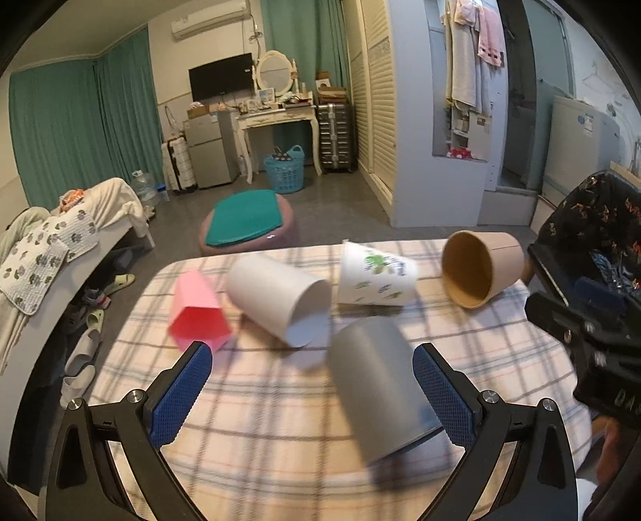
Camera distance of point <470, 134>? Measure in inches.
Roughly 39.7 in.

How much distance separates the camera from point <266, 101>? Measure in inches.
Estimated at 79.9 in.

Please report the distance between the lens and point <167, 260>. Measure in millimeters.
1383 mm, roughly.

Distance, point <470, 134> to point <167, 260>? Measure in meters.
Roughly 1.982 m in a straight line.

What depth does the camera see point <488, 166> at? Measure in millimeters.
I'd say 1107 mm.

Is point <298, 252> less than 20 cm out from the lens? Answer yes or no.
no

